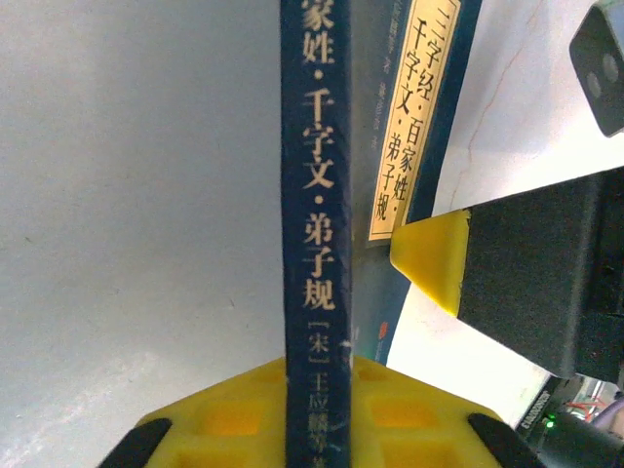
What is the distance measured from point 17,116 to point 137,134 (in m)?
0.024

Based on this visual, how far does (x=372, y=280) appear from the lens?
15.3cm

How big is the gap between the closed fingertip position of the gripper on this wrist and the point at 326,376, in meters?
0.040

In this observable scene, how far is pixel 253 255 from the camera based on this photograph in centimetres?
12.4

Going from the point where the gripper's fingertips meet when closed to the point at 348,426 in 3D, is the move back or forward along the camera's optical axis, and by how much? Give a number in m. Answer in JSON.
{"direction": "back", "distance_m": 0.037}

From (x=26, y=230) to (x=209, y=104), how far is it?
2.08 inches

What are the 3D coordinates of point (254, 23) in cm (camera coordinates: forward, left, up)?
(10.5, 1.6, 5.7)

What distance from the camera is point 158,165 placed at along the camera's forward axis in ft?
0.324

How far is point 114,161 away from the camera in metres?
0.092

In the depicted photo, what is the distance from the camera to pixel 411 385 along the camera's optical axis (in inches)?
2.92

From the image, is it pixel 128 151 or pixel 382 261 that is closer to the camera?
pixel 128 151

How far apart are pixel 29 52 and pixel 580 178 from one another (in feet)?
0.437

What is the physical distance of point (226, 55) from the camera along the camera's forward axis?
0.103m

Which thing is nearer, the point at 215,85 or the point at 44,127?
the point at 44,127

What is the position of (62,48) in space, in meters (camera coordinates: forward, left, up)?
(0.081, 0.053, 0.039)

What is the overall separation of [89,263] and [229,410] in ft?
0.174

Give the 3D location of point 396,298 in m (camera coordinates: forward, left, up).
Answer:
(0.166, -0.036, -0.029)

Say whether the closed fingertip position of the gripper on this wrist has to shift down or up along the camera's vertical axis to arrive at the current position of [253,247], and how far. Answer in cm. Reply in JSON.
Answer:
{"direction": "up", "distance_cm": 3.0}

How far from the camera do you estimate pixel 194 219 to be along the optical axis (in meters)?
0.109

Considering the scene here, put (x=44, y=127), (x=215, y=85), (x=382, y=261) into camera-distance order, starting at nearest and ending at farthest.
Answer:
(x=44, y=127) → (x=215, y=85) → (x=382, y=261)

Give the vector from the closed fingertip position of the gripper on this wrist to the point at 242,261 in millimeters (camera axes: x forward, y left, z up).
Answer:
(28, 24, 25)

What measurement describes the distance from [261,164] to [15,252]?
0.065 m

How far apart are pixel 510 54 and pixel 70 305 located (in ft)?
0.690

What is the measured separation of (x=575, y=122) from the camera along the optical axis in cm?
25.4

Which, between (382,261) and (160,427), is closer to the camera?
(160,427)

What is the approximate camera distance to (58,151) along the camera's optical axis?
0.279 feet

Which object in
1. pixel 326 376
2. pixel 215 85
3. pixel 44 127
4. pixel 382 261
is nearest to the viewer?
pixel 326 376
